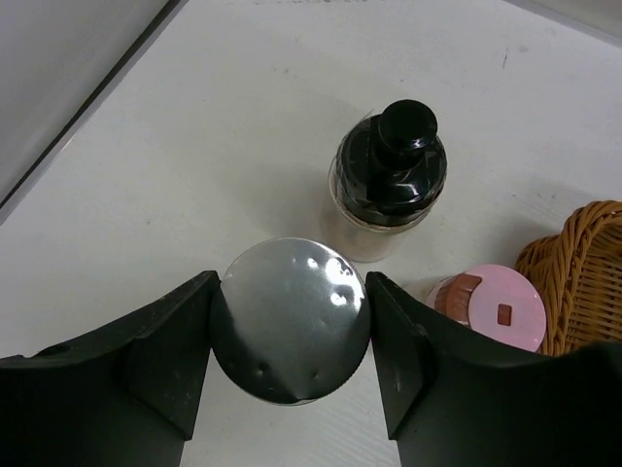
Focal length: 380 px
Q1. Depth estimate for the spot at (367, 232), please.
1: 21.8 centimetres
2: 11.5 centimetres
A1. 1

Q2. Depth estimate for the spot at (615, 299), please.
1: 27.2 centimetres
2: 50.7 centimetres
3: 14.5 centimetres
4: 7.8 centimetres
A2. 1

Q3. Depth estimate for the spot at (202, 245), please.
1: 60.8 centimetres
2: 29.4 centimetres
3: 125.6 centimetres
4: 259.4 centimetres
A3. 2

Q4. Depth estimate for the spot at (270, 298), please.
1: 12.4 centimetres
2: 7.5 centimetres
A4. 1

